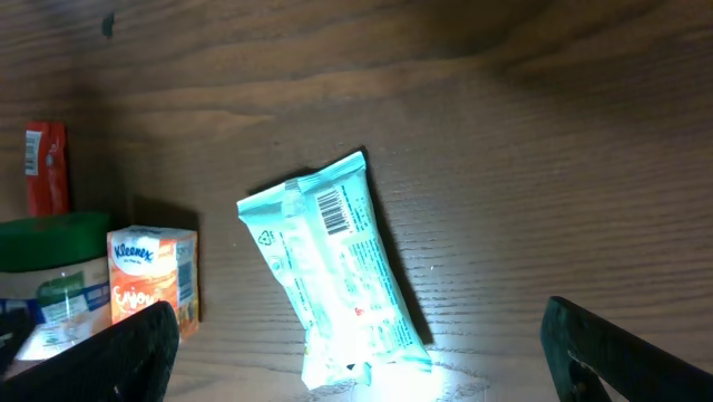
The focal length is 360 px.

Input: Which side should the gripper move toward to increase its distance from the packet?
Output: Right.
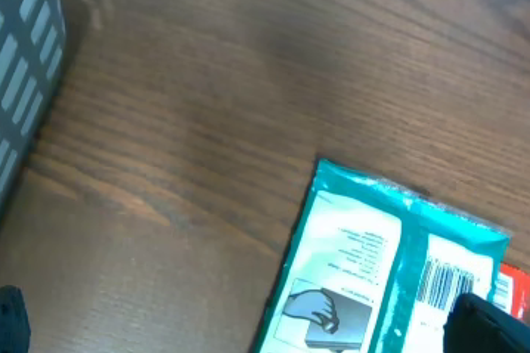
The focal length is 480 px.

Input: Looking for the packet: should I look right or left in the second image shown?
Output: Right.
